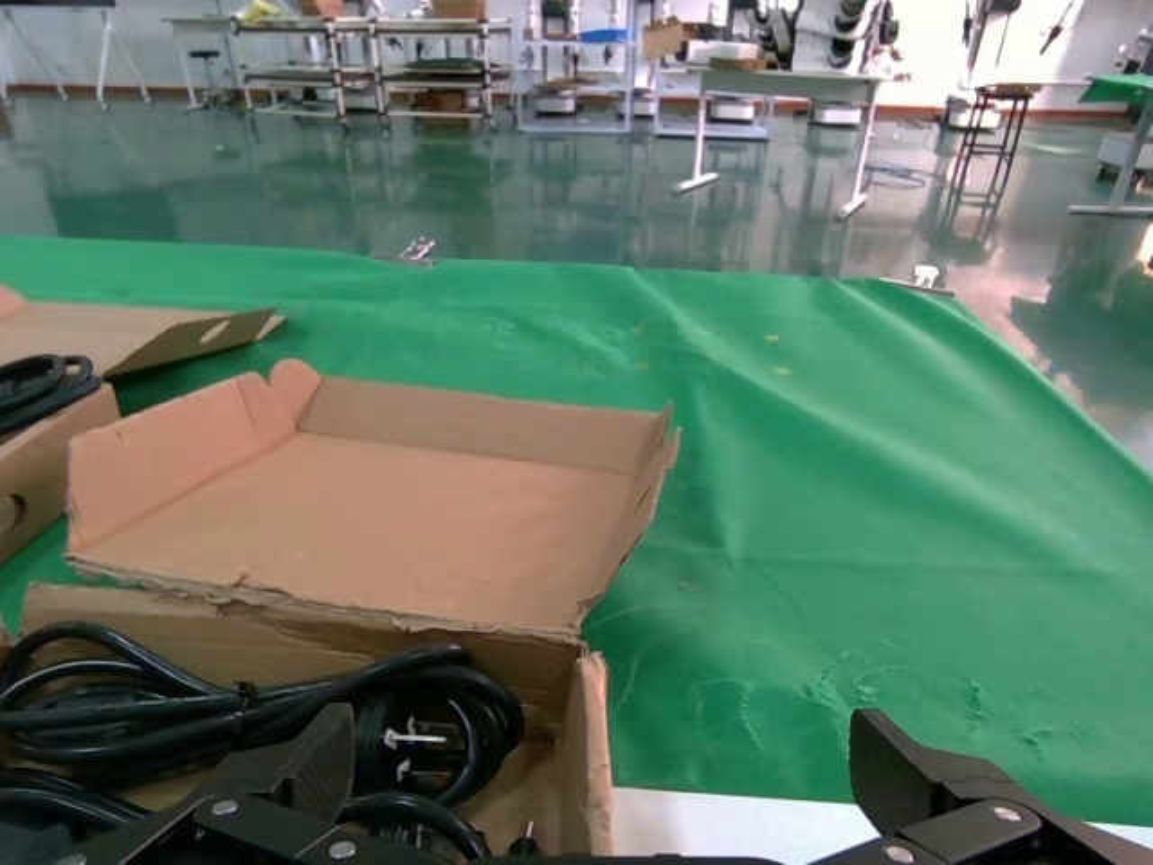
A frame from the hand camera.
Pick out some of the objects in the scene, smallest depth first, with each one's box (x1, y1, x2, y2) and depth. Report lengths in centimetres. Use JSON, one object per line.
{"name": "black power cable", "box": [339, 791, 492, 860], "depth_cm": 20.6}
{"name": "black power cable", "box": [0, 768, 148, 833], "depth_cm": 22.1}
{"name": "black power cable", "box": [0, 622, 524, 806], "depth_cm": 24.4}
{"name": "open cardboard box", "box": [27, 360, 679, 852], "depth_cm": 34.3}
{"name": "black power cable", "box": [0, 355, 101, 436], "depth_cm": 38.5}
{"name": "green tablecloth", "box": [0, 238, 1153, 824], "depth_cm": 40.5}
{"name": "open cardboard box", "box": [0, 285, 281, 562], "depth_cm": 55.6}
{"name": "white folding table", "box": [674, 68, 883, 220], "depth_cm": 285.3}
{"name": "open cardboard box", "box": [641, 16, 686, 61], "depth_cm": 309.0}
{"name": "black stool", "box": [953, 83, 1038, 191], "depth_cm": 354.5}
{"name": "metal shelf rack", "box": [652, 63, 775, 141], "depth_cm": 408.9}
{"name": "metal shelf rack", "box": [512, 0, 638, 135], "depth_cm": 432.0}
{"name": "metal shelf rack", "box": [232, 16, 512, 130], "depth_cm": 464.3}

